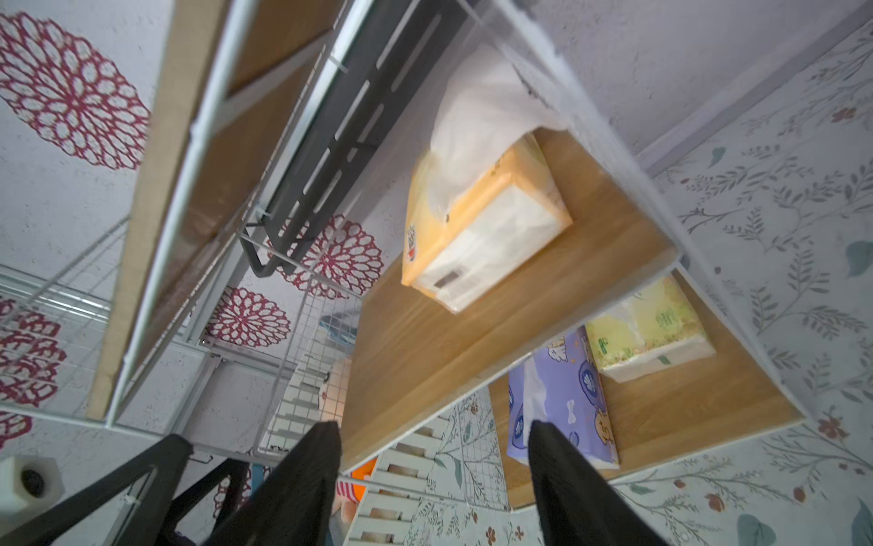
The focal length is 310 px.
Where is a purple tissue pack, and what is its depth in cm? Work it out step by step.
Pixel: (559, 370)
Edge pixels: (509, 418), (603, 396)
Span in the image = √((603 − 509)² + (418 − 396)²) = 97 px
True span ≈ 10.7 cm
Distance = focal length × true span ÷ span in the image = 310 × 10.7 ÷ 97 = 34.2 cm
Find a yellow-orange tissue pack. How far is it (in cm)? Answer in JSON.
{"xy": [465, 249], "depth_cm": 17.5}
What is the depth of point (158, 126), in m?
0.083
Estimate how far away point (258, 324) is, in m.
0.700
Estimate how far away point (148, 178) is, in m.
0.092
